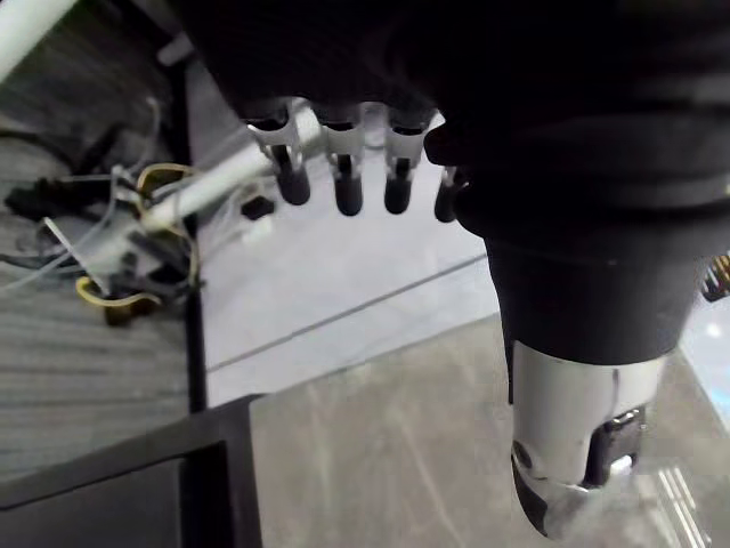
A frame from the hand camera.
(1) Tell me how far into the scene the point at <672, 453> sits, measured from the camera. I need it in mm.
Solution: The point at <672, 453> sits about 103 mm away.
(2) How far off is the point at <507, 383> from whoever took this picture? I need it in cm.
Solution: It's about 10.1 cm away.
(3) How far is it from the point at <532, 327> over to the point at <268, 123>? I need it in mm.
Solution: Roughly 104 mm.
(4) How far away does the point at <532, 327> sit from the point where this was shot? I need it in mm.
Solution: Looks like 58 mm.
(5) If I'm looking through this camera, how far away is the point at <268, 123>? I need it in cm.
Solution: I'd estimate 11.4 cm.
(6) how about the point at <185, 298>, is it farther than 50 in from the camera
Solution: no
